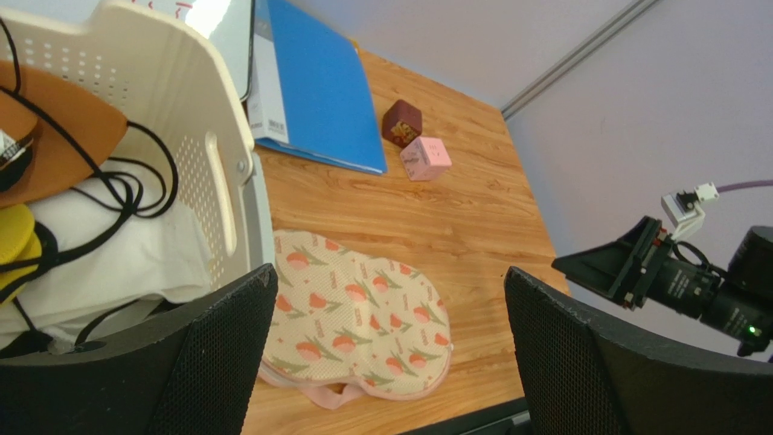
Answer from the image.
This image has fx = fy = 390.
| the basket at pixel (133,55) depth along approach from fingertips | 0.231 meters. |
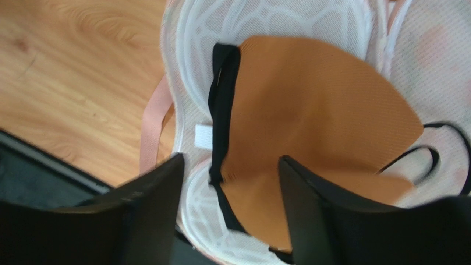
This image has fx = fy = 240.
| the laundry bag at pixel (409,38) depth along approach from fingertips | 0.092 meters. |
